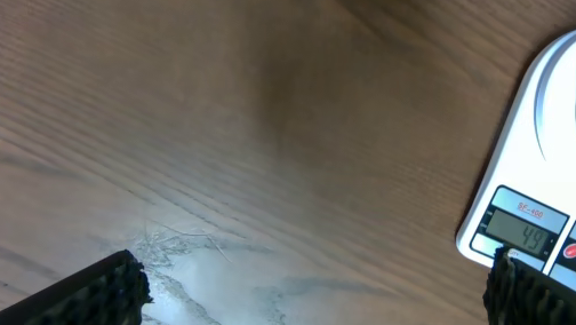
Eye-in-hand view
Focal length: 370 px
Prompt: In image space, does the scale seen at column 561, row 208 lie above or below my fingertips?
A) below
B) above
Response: B

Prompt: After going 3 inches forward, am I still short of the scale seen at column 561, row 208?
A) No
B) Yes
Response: B

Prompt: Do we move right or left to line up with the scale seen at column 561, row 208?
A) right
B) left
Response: A

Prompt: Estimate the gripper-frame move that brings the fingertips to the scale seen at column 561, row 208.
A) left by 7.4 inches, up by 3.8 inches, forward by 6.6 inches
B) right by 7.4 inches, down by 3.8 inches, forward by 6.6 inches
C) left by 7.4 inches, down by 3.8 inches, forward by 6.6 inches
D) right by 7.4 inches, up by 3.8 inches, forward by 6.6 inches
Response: B

